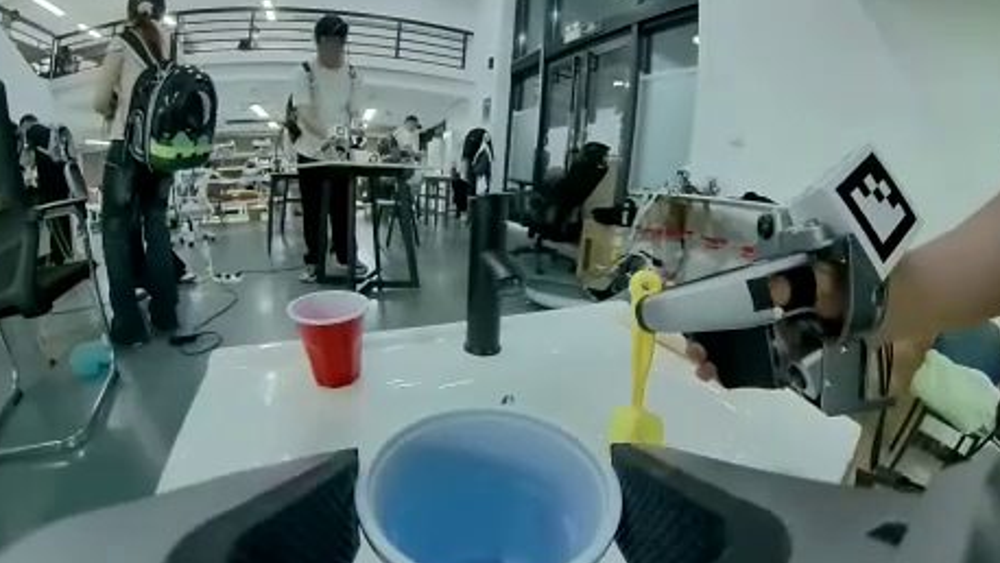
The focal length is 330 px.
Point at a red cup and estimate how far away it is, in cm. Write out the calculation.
Pixel: (328, 354)
Endpoints: (300, 339), (361, 339)
Span in the image = 361 - 300 = 61 px
Actual span ≈ 5.5 cm
Depth = focal length × actual span / span in the image = 330 × 5.5 / 61 = 29.8 cm
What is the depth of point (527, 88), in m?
4.78
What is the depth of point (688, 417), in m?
0.31
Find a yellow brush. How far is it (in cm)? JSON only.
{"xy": [634, 426], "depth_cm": 19.1}
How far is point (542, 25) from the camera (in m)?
4.15
